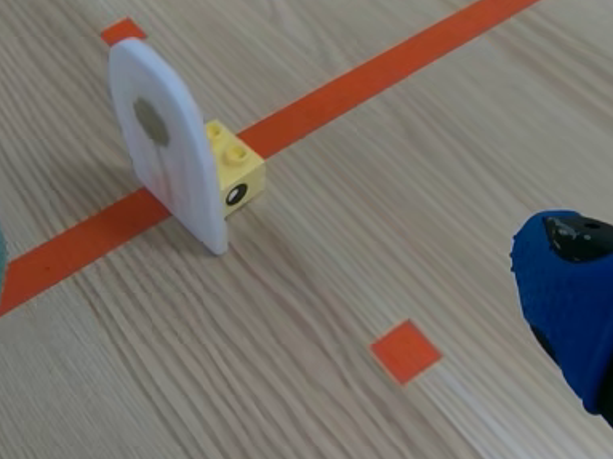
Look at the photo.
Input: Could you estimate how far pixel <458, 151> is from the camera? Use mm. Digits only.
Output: 284
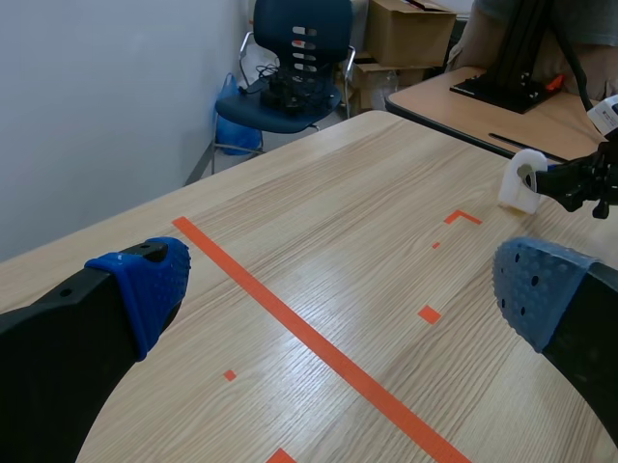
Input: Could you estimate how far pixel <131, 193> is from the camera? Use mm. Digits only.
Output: 1296
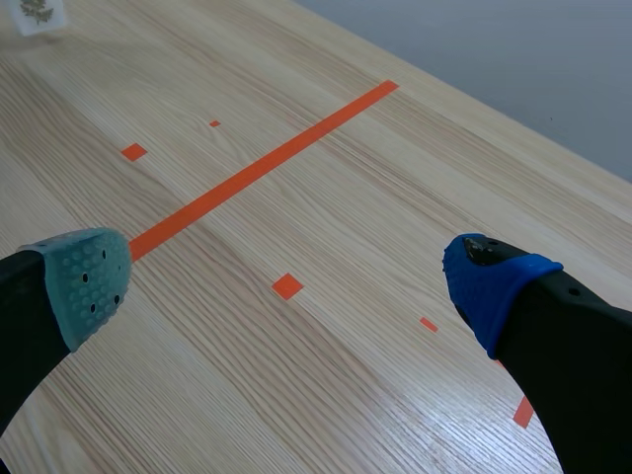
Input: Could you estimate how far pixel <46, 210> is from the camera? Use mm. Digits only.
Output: 335
